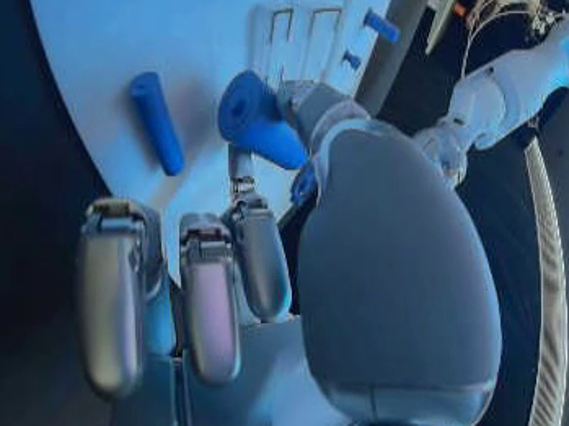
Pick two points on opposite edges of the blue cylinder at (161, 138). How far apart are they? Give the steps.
Real size ≈ 4.8 cm
Opposite edges: (140, 75), (173, 174)
Apparent size = √((173 − 140)² + (174 − 75)²) = 104 px
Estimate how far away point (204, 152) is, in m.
0.15
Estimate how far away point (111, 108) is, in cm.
7.9
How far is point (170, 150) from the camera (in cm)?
10.5
